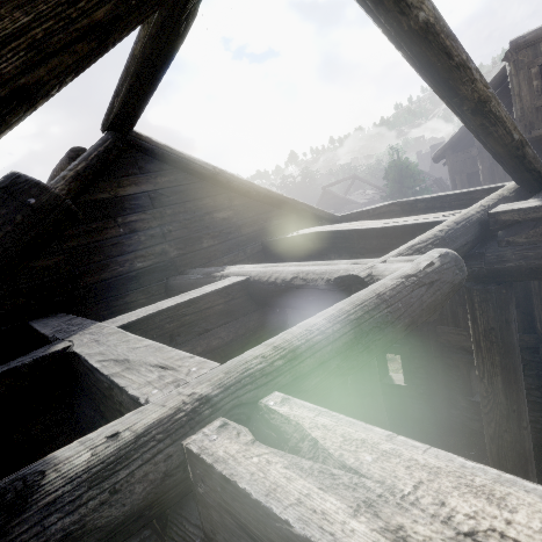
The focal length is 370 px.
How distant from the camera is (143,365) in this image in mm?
2203

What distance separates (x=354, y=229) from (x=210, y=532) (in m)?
4.74

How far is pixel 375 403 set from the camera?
6624mm

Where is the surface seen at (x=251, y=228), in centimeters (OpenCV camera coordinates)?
(-38, -88, 765)

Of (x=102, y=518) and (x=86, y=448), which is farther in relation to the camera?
(x=86, y=448)

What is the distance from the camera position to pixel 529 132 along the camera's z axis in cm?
1151

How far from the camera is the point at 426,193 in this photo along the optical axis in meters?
26.1

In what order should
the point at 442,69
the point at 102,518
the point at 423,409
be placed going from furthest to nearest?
the point at 423,409 > the point at 442,69 > the point at 102,518

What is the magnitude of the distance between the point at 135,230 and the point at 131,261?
20.6 inches

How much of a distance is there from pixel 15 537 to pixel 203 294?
112 inches

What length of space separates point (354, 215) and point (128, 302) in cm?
521

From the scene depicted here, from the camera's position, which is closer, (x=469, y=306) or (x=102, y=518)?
(x=102, y=518)

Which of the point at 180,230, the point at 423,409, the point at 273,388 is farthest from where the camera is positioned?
the point at 423,409

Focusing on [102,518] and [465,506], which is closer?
[465,506]

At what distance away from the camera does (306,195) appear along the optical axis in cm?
6728

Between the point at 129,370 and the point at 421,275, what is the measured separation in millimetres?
1985

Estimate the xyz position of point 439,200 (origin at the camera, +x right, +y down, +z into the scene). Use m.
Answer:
(3.25, -1.37, 6.89)

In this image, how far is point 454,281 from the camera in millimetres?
2800

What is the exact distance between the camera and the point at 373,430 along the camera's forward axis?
112 cm

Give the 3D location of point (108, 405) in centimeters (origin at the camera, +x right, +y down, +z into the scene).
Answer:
(-97, 81, 234)

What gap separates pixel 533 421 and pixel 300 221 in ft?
21.1

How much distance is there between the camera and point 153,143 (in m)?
6.52

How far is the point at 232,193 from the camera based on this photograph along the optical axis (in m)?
7.48
